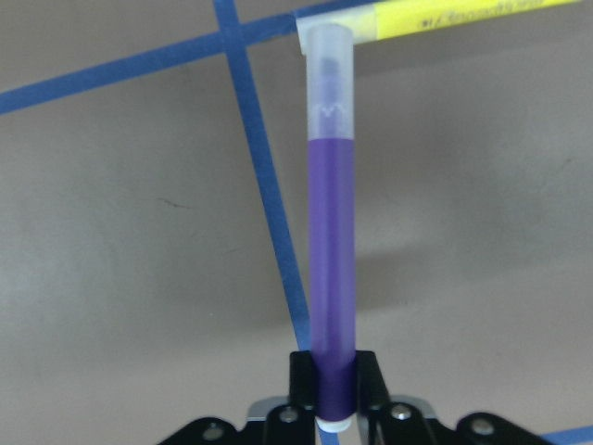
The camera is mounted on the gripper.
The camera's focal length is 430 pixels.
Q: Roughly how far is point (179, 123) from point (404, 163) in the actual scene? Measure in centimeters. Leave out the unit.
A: 11.3
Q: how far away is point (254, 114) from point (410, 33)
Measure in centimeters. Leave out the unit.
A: 8.3
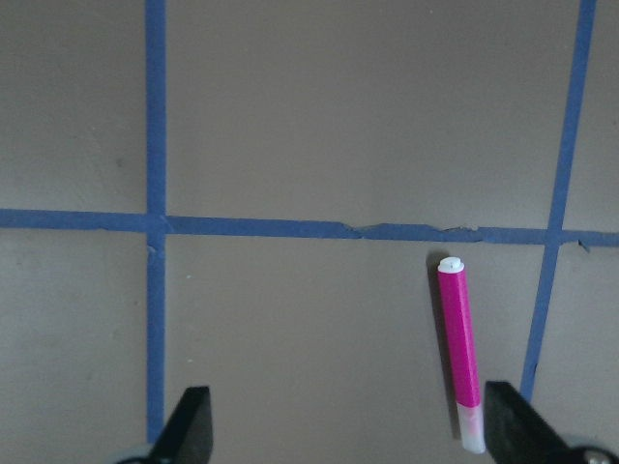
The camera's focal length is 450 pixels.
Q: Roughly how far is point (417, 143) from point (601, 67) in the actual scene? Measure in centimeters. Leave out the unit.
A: 11.9
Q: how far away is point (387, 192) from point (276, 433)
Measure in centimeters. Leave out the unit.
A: 16.6
